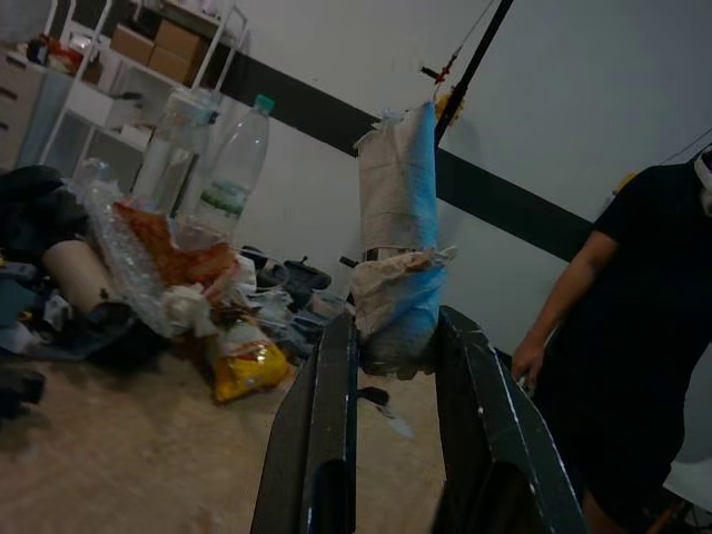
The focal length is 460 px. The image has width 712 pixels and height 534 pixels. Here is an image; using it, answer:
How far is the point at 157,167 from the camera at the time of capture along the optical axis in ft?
2.228

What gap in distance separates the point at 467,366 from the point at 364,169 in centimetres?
5.4

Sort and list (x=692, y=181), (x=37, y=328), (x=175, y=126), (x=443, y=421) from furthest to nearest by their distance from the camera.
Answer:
(x=692, y=181)
(x=175, y=126)
(x=37, y=328)
(x=443, y=421)

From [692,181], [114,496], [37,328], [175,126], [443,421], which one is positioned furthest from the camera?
[692,181]

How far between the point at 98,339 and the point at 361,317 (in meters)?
0.339

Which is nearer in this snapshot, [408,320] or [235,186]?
[408,320]

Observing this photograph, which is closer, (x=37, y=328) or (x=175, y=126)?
(x=37, y=328)

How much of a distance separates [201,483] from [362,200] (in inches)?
10.45

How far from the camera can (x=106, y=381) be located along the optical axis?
359 mm

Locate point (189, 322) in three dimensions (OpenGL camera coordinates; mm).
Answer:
(-143, -49, -391)

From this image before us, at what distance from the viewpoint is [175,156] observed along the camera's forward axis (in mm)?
684

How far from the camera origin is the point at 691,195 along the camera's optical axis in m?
1.083

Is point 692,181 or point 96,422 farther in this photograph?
point 692,181

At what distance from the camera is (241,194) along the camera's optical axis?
31.74 inches

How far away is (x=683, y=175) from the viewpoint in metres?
1.125

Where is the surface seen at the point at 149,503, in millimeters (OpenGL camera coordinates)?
(-121, -140, -266)

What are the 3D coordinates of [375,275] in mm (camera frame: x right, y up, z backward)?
(4, -2, -100)

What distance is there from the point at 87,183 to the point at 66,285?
0.170 meters

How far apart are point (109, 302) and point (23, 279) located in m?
0.059

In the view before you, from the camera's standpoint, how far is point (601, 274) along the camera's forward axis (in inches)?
47.29

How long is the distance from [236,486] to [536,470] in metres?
0.295

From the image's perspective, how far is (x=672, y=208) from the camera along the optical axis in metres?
1.092

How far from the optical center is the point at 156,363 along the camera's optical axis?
0.414 m
